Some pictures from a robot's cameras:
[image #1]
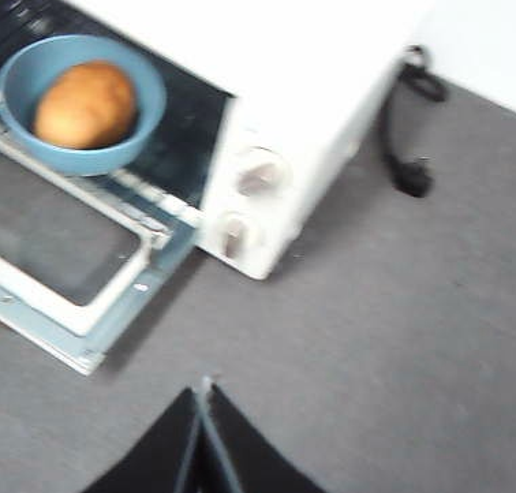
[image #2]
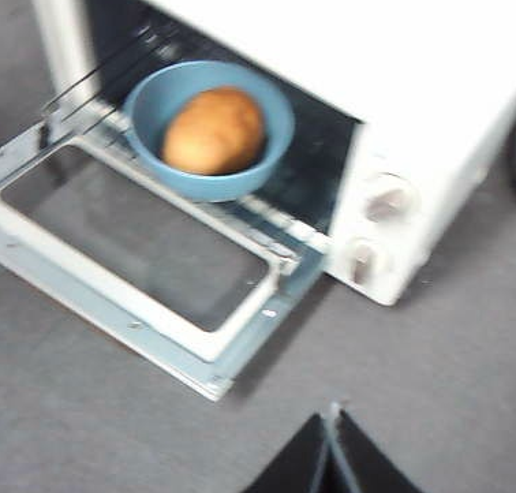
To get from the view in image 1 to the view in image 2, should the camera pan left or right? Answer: left
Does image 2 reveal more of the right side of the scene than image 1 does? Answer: no
